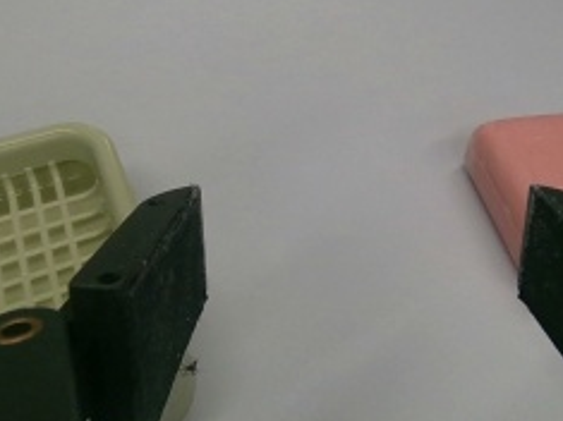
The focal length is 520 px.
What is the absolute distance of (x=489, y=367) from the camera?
19.2cm

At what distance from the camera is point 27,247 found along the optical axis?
0.200 meters

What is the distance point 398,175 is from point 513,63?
119 mm

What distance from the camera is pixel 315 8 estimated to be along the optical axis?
0.319 m

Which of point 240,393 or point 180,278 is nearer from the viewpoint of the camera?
point 180,278

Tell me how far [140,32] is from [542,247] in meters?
0.267

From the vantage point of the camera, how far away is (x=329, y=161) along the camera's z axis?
0.248m

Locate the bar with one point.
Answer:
(557, 180)

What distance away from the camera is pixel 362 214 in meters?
0.230

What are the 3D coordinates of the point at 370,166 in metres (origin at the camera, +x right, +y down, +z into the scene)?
(0.043, -0.021, 0.247)

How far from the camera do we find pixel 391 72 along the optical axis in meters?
0.287

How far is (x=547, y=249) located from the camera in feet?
0.298

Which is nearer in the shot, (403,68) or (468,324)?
(468,324)

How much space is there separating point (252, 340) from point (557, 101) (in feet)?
0.696

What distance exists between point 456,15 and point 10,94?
0.262 metres

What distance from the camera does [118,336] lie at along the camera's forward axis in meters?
0.071

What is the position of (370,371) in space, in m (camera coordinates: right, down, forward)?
(0.033, 0.059, 0.190)

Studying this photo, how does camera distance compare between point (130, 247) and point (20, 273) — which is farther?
point (20, 273)
